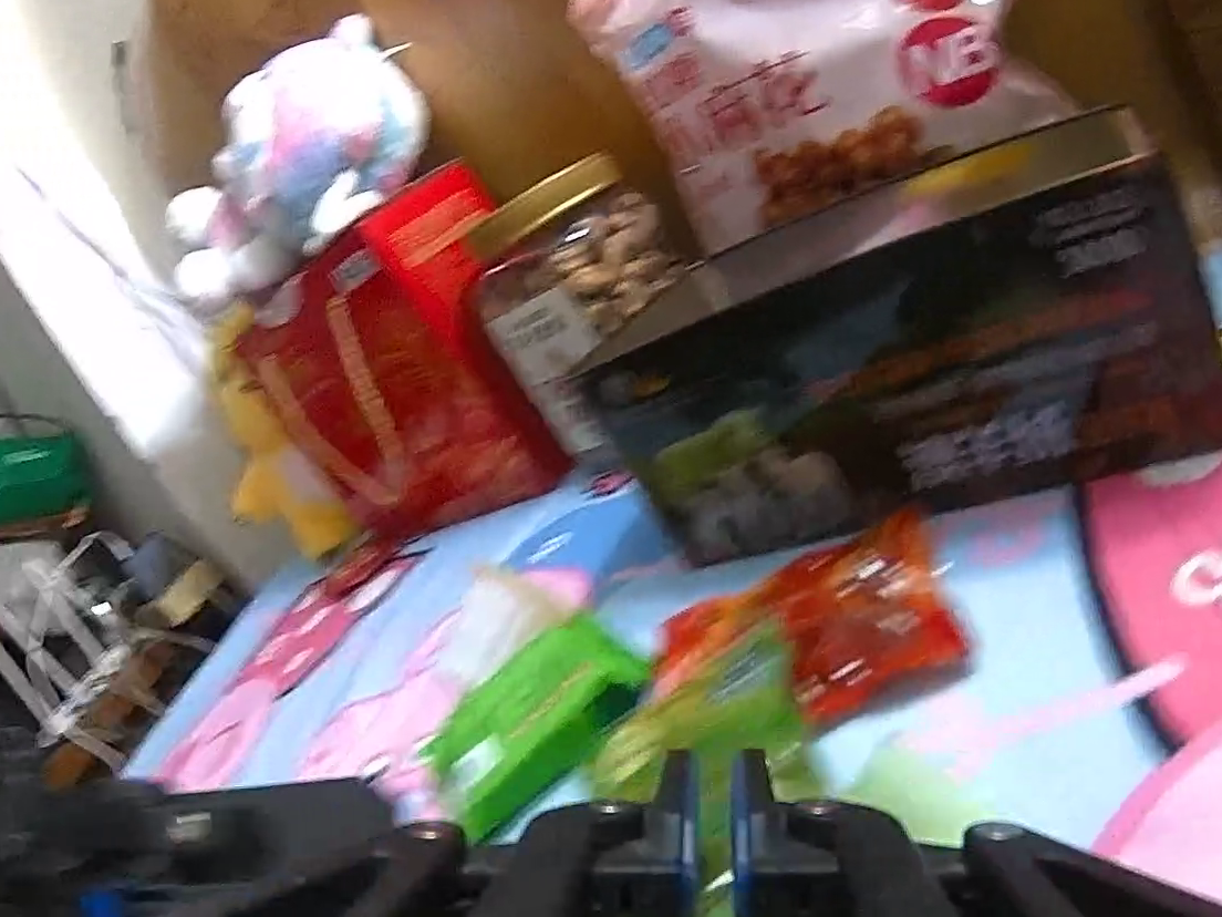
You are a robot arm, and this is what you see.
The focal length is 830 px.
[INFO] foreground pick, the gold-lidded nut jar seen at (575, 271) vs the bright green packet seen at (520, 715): the bright green packet
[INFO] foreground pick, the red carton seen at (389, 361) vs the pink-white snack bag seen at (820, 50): the pink-white snack bag
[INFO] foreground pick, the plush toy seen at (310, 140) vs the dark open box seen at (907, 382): the dark open box
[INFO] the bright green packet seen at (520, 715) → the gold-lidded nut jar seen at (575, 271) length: 22.8 cm
